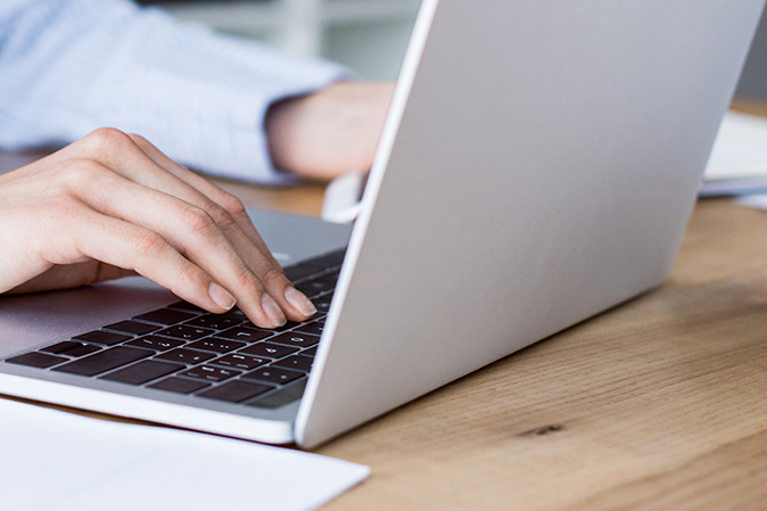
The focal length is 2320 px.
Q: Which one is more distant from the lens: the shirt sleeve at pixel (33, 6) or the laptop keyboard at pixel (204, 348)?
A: the shirt sleeve
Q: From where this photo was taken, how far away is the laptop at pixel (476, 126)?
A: 723 millimetres
